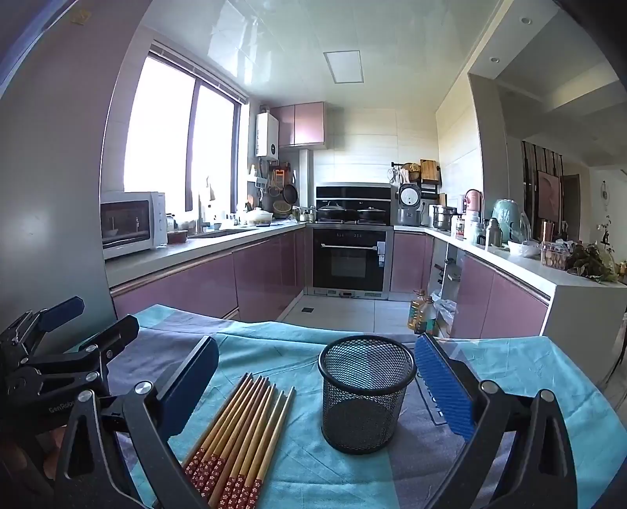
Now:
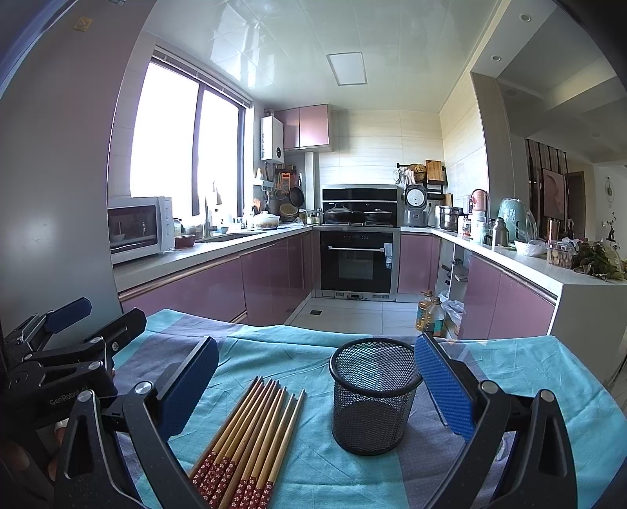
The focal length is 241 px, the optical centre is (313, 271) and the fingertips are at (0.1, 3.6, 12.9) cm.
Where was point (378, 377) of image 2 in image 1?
[368, 375]
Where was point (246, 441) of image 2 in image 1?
[235, 438]
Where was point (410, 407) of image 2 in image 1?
[400, 405]
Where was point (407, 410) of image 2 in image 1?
[397, 409]
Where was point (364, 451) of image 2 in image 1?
[354, 449]
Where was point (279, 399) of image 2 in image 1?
[269, 396]
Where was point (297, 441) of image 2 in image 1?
[286, 439]
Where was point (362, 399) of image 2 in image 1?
[351, 397]
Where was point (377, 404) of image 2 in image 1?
[368, 402]
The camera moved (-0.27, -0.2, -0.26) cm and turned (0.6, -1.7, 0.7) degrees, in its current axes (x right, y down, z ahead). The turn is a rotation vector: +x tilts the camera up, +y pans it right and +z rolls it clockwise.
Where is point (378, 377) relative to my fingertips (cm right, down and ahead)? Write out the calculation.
Same point in image 1: (368, 375)
Lens distortion: small
With the camera's turn undone = (368, 375) rotated by (-0.6, 1.7, -0.7) degrees = (377, 378)
Parallax in x = 377 - 378 = -1 px, too small to triangulate
Depth ~ 22.0 cm
Right of the camera ~ 6.5 cm
Down from the camera ~ 10.7 cm
Offset = (right, down, depth) - fingertips = (6.5, 10.7, 22.0) - (0.1, 3.6, 12.9) = (6.4, 7.1, 9.1) cm
Is that point where the fingertips would close? no
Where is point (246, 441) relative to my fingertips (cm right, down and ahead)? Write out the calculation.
Same point in image 1: (235, 438)
Lens distortion: too large to triangulate
Depth ~ 20.4 cm
Right of the camera ~ -7.2 cm
Down from the camera ~ 18.3 cm
Offset = (right, down, depth) - fingertips = (-7.2, 18.3, 20.4) - (0.1, 3.6, 12.9) = (-7.3, 14.7, 7.5) cm
Is that point where the fingertips would close? no
